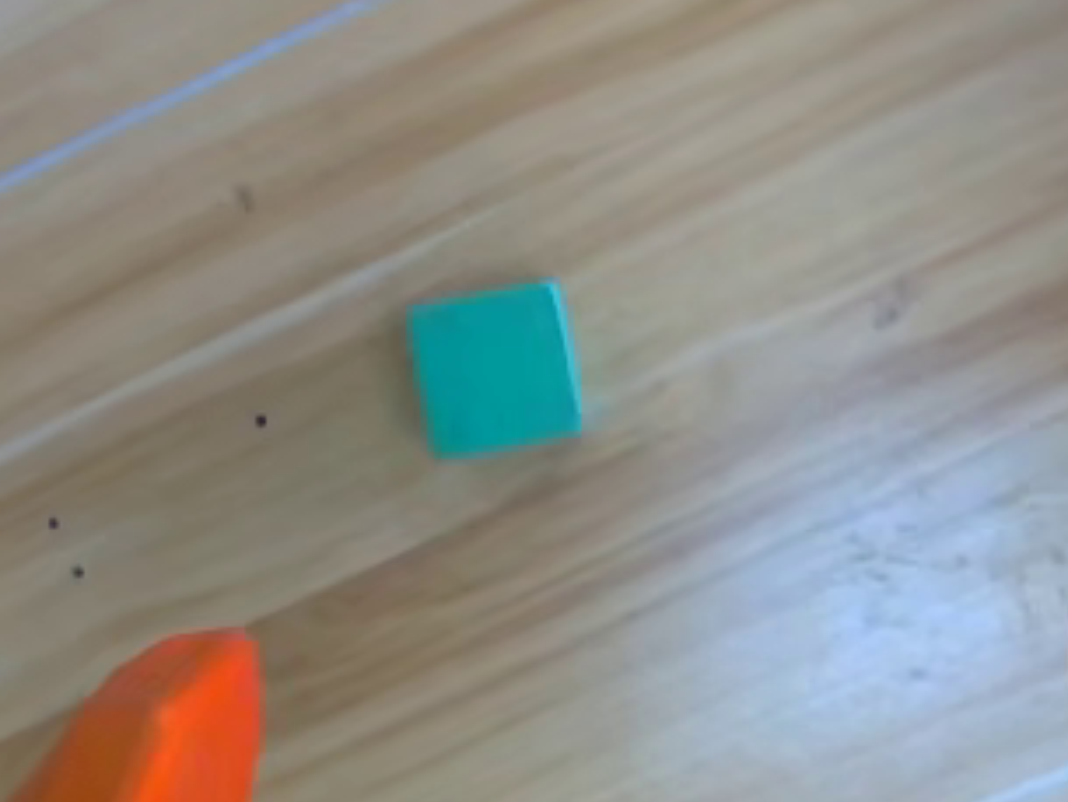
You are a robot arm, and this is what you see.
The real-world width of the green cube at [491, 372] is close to 4 centimetres.
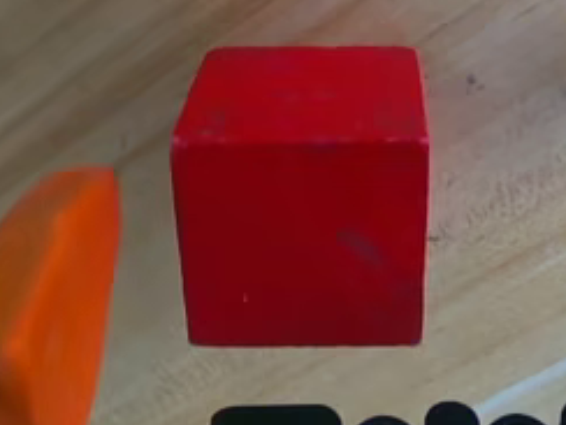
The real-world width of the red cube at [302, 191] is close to 4 centimetres.
